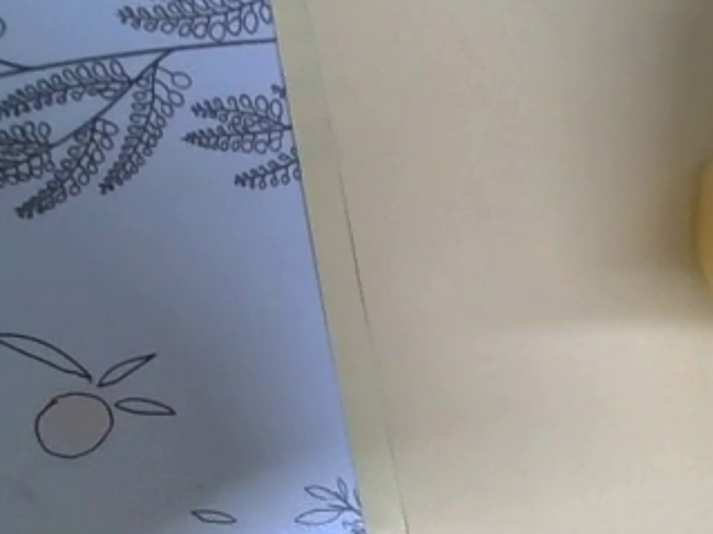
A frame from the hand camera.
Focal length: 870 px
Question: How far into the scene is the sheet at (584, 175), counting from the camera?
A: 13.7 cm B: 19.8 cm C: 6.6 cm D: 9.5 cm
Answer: A

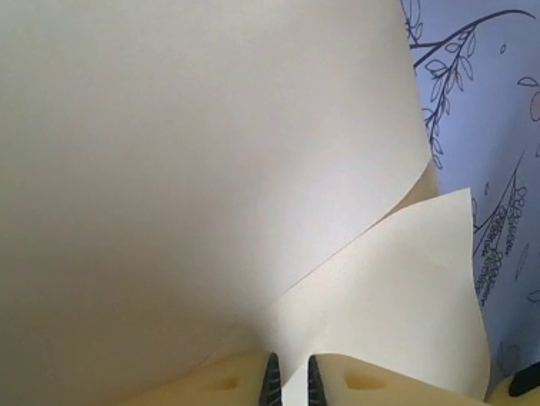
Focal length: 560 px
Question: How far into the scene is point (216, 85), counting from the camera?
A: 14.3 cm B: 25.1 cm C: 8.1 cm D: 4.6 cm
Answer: C

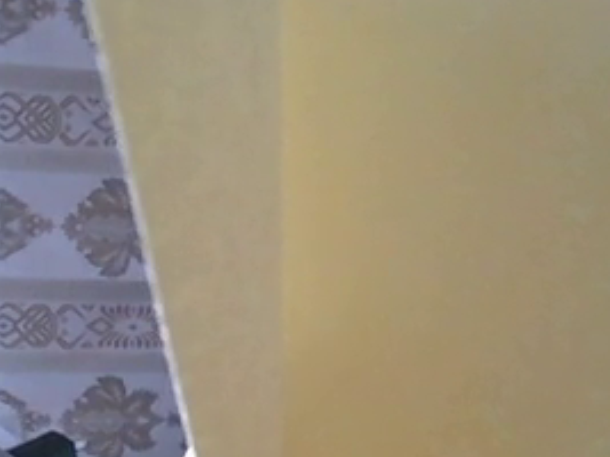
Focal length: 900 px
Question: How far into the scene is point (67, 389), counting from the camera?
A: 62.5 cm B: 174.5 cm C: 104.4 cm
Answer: A

